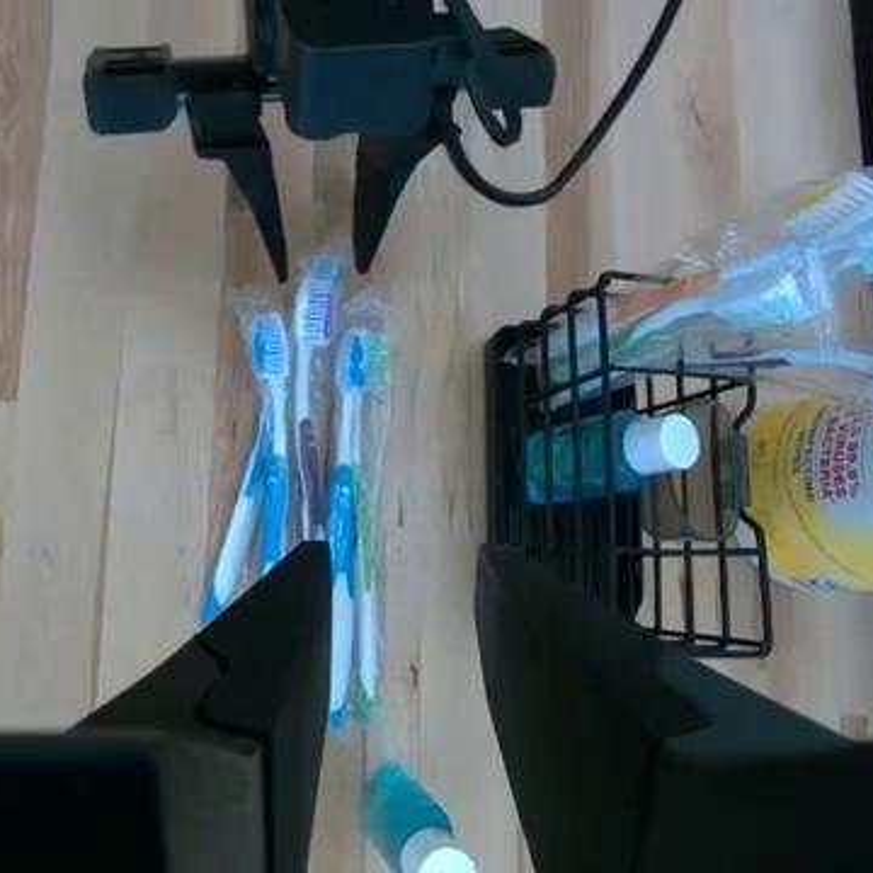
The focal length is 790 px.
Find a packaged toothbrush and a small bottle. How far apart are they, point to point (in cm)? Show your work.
Packaged toothbrush: at (364, 352), depth ≈ 36.3 cm
Small bottle: at (655, 449), depth ≈ 31.2 cm
Offset in the image plane ≈ 12.1 cm
Depth offset = 36.3 - 31.2 = 5.1 cm
Straight-line distance = √(offset in the image plane² + depth offset²) = √(12.1² + 5.1²) = 13.1 cm
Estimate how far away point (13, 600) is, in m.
0.34
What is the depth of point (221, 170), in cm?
38.8
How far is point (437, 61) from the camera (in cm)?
24.8
